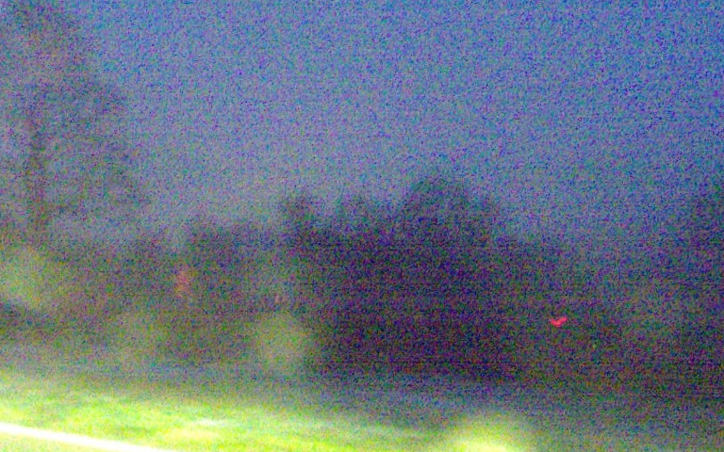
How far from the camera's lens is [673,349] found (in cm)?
1873

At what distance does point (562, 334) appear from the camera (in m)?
23.9

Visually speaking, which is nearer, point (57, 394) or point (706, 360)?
point (57, 394)

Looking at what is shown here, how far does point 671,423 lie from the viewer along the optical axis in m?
13.8

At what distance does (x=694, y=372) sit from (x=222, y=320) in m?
17.0

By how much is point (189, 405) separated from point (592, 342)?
418 inches

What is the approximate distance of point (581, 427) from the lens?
38.5 ft

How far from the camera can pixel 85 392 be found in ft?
51.7

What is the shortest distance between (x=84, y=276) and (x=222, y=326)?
68.4 ft

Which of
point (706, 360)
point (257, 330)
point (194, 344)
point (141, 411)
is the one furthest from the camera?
point (194, 344)

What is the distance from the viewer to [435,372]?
2483 cm

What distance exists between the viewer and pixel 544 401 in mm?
17298

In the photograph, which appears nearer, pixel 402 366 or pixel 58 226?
pixel 402 366

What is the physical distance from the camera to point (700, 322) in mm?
18492

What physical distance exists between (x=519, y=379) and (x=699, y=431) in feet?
33.0

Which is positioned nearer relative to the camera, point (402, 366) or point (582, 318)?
point (582, 318)

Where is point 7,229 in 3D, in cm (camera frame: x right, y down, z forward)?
(-2074, 20, 5431)

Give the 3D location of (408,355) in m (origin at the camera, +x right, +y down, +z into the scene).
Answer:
(1.28, 3.45, 25.60)

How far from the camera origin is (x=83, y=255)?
47.6 meters

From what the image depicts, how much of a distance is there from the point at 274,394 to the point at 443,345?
1004cm

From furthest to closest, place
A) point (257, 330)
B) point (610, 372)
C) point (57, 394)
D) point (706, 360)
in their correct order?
1. point (257, 330)
2. point (610, 372)
3. point (706, 360)
4. point (57, 394)

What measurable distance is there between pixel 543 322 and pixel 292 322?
8.59 metres

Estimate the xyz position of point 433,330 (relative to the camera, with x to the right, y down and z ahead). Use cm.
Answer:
(200, 288, 2649)
